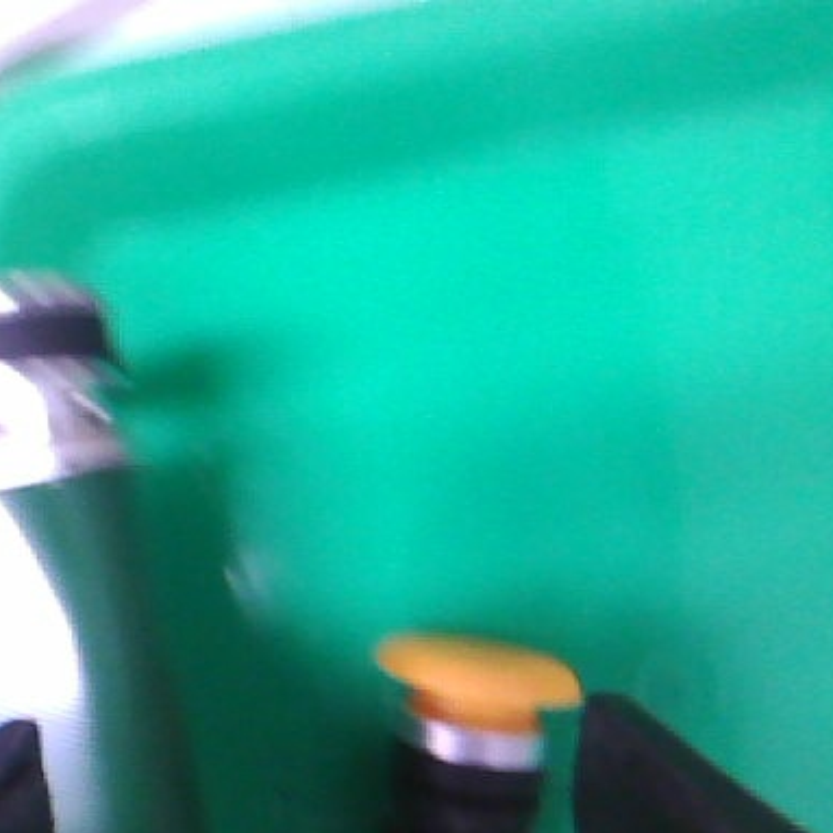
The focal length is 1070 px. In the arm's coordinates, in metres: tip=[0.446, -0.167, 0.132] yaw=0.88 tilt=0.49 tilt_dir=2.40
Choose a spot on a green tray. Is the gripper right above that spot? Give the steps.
Green tray: at (566, 327)
Going straight down, the gripper lands at: (311, 715)
Error right in the picture ≈ 0.057 m
Error up in the picture ≈ 0.082 m
Picture right, in the arm's axes = (cos(yaw), sin(yaw)) = (cos(0.88), sin(0.88)) = (0.637, 0.771)
Picture up, in the arm's axes = (-sin(yaw), cos(yaw)) = (-0.771, 0.637)
Move = error right · picture right + error up · picture up = 0.057 · (0.637, 0.771) + 0.082 · (-0.771, 0.637) = (-0.027, 0.096) m
New position = tip + move = (0.446, -0.167) + (-0.027, 0.096) = (0.419, -0.071) m
Distance to move = √((-0.027)² + 0.096²) = 0.100 m
Lined up (within 0.02 m)? 0.100 ≥ 0.02, so no
